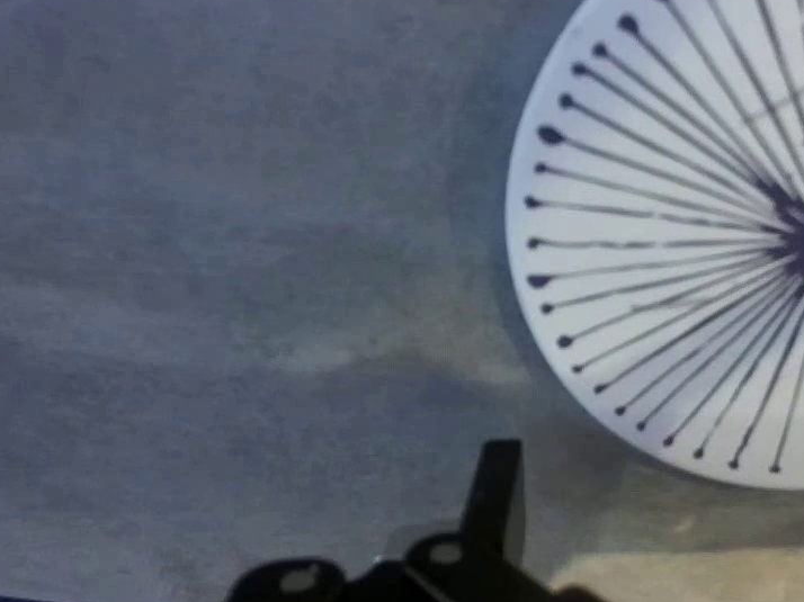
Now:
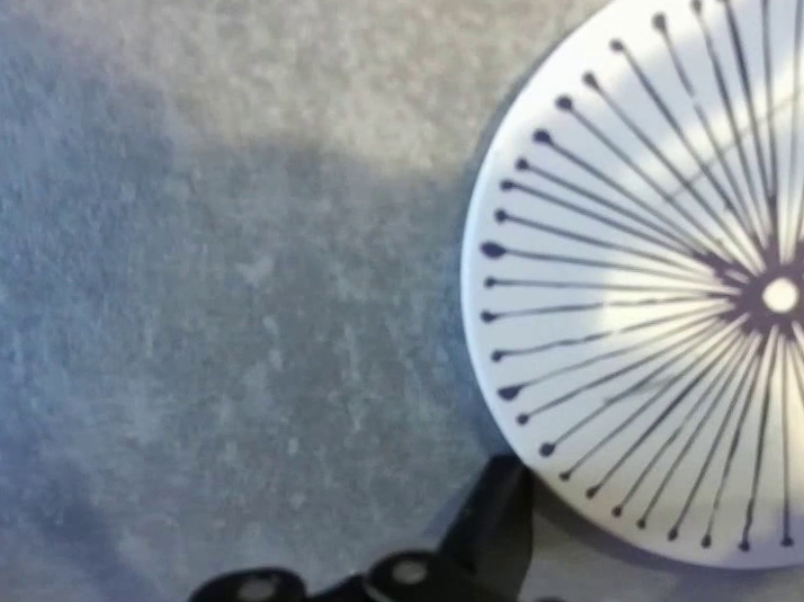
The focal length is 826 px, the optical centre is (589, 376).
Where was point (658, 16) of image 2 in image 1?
out of view
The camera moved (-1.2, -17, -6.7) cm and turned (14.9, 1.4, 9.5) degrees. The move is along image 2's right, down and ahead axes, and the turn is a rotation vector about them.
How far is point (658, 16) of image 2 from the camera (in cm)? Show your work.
Same point in image 1: out of view, so can't triangulate
Depth by eye: about 12.5 cm
